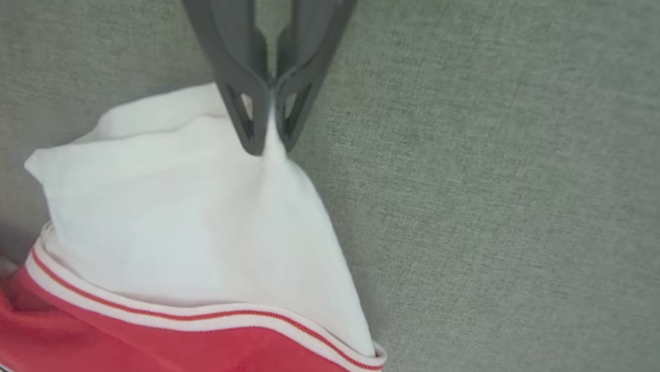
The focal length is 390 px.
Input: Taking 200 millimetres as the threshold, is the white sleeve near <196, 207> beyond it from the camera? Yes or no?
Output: no
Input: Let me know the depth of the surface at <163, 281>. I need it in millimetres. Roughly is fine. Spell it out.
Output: one hundred sixty-one millimetres
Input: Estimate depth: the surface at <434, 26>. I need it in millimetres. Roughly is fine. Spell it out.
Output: one hundred eighteen millimetres
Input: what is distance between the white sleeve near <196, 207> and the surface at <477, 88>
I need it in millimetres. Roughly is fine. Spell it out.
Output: one hundred ten millimetres
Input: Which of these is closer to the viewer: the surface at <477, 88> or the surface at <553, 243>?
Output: the surface at <477, 88>
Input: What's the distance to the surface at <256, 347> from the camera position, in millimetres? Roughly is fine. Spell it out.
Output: one hundred eighty-one millimetres
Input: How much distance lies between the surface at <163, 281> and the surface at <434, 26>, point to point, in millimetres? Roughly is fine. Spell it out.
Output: one hundred forty-five millimetres
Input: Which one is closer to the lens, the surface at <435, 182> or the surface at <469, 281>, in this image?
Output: the surface at <435, 182>
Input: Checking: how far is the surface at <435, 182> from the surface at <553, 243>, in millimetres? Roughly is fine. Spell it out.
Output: fifty-six millimetres
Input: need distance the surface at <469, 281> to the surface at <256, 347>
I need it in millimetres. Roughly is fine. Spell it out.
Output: one hundred millimetres
